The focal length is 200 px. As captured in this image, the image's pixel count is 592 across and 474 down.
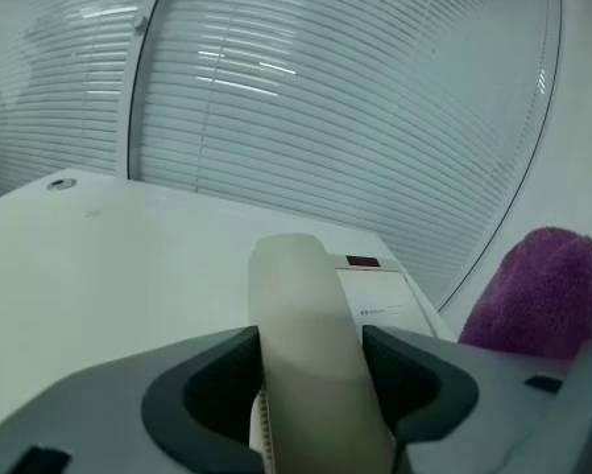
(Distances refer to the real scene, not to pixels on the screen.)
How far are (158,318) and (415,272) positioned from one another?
27.29 inches

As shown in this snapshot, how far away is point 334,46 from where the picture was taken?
0.291 metres

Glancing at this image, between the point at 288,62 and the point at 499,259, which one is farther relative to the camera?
the point at 499,259

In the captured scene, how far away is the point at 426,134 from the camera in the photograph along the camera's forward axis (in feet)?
1.240

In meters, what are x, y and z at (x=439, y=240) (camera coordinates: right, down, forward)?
(0.456, 0.017, 0.540)

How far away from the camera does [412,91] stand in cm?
33.0

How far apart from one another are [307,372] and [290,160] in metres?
0.404

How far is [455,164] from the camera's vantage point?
41.4cm

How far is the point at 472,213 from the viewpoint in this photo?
0.492 meters

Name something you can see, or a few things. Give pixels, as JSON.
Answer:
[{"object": "cloth", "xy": [539, 295]}]

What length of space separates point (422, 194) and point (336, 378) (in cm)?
52.7

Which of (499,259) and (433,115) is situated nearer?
(433,115)

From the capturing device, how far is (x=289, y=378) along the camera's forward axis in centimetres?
7.6

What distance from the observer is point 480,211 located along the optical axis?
49.0 cm

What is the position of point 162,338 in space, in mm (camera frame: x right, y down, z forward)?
(-122, 92, 156)

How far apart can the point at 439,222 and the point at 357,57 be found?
1.611 feet

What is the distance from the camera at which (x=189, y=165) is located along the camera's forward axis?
1.333 ft

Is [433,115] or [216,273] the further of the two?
[433,115]
